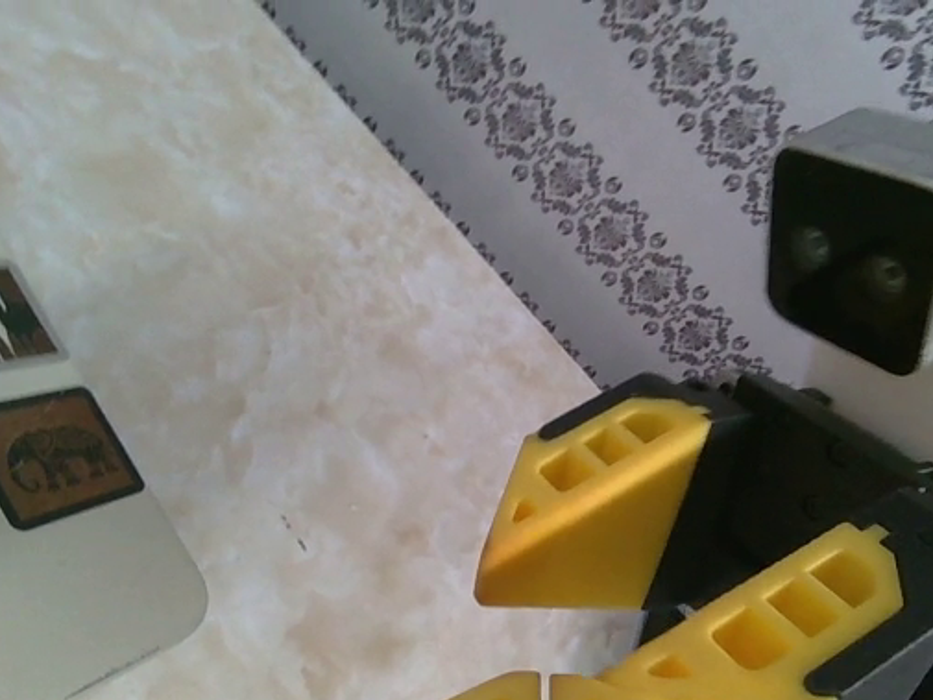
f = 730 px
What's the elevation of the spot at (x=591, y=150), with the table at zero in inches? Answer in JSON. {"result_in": 4.1}
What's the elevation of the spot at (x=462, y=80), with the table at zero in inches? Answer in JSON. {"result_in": 2.3}
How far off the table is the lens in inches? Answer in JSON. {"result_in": 12.1}
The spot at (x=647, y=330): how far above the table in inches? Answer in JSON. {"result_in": 1.6}
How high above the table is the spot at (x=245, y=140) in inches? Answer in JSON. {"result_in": 0.0}
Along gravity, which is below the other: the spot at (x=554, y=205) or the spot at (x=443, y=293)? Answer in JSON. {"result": "spot at (x=443, y=293)"}
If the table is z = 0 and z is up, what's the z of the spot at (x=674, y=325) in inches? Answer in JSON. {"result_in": 2.5}
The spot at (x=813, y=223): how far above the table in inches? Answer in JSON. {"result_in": 11.1}
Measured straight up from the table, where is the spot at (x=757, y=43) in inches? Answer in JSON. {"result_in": 9.7}
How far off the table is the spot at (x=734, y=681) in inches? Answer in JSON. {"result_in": 9.7}
